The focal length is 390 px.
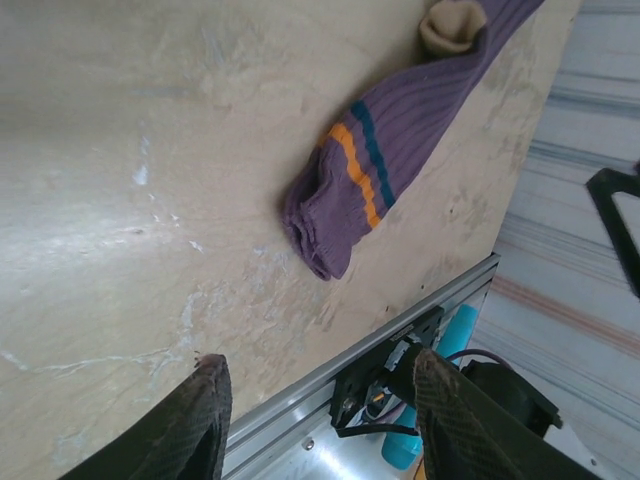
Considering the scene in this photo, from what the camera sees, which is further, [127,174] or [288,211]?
[288,211]

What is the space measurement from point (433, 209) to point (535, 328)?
395mm

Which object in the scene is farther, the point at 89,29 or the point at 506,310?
the point at 506,310

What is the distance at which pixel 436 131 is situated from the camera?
0.28 meters

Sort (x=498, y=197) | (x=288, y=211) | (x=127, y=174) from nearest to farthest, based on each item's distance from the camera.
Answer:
(x=127, y=174)
(x=288, y=211)
(x=498, y=197)

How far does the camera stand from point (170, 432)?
0.06m

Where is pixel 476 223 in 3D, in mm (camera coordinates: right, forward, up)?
(199, 481, 17)

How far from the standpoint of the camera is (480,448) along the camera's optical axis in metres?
0.06

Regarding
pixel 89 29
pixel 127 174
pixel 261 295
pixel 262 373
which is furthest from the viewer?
pixel 262 373

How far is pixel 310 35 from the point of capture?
185mm

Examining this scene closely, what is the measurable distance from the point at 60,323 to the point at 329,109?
16.2 cm

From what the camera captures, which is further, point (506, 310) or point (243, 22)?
point (506, 310)

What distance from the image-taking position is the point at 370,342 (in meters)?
0.38

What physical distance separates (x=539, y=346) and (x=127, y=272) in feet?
2.18

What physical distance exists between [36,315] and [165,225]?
0.188 feet

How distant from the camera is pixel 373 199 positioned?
0.861ft

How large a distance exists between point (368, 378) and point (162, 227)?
0.944 ft

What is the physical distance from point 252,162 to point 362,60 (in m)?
0.09

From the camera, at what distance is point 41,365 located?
15.1cm

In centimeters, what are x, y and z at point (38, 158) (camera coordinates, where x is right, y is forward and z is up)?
(-8.9, 12.4, 2.5)

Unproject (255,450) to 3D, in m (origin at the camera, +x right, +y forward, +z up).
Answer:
(-0.046, 0.296, -0.163)

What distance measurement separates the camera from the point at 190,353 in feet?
0.68

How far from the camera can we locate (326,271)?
0.25 metres
